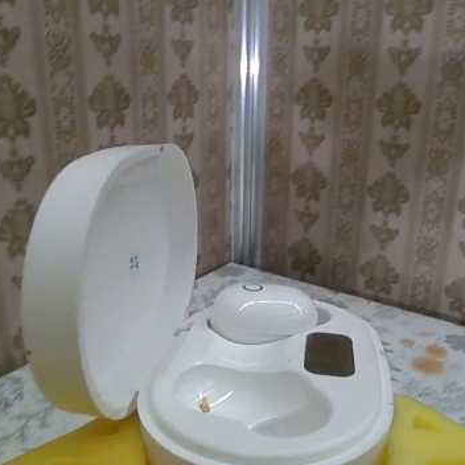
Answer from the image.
### Is a leftward sweep from the image centre the one that risks meeting the lid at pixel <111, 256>?
A. yes
B. no
A

### If the image is rotated 180 degrees, which side of the white earbud at pixel <251, 315> does the lid end up on: right or left?
A. left
B. right
B

